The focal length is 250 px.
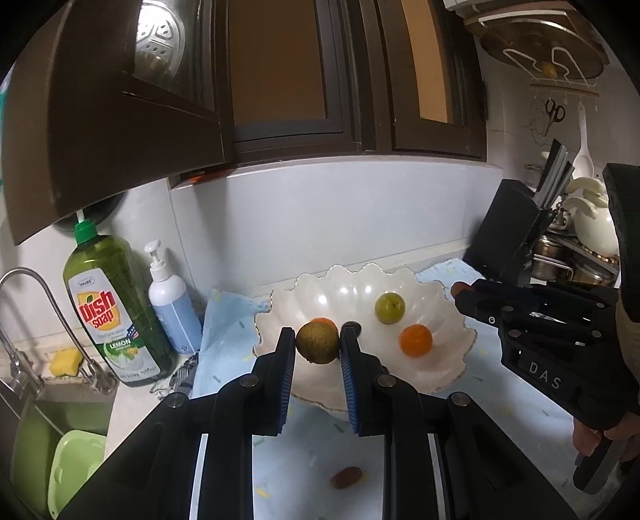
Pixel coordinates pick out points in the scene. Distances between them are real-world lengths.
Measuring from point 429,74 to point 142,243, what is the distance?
0.689 meters

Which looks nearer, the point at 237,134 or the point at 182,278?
the point at 182,278

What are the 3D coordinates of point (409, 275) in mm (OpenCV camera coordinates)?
(153, 5, 387)

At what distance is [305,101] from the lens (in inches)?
16.95

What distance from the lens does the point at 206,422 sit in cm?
6.0

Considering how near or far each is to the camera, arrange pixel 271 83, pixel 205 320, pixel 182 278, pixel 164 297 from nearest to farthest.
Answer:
pixel 164 297, pixel 182 278, pixel 205 320, pixel 271 83

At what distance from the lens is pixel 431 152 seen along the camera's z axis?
18.66 inches

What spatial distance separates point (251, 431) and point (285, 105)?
1.755 ft

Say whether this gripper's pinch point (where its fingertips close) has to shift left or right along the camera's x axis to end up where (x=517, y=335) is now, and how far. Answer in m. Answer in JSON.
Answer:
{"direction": "right", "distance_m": 0.097}

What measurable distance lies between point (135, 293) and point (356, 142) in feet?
1.643

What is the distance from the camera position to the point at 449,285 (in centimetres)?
43.6

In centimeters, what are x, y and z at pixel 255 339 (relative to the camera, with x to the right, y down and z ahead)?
(-9.7, 10.6, 36.4)

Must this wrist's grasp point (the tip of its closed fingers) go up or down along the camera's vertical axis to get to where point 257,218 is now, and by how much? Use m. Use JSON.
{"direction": "up", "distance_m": 0.116}

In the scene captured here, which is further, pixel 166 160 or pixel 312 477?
pixel 312 477

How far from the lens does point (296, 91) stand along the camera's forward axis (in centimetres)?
41.5

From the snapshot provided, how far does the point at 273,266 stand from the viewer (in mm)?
401

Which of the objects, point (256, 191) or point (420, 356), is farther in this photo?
point (256, 191)

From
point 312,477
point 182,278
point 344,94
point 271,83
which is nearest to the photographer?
point 312,477

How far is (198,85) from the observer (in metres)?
0.216

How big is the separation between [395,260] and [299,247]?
200 mm

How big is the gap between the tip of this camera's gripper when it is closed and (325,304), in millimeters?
273

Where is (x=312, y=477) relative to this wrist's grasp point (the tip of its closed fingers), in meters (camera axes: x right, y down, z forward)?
(-0.004, 0.166, 0.048)

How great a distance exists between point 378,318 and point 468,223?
373 millimetres

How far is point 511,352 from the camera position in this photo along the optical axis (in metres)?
0.084

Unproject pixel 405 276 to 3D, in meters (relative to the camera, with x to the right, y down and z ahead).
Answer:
(0.146, 0.007, 0.391)

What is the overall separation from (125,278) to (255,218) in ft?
0.678

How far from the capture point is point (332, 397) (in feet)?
0.795
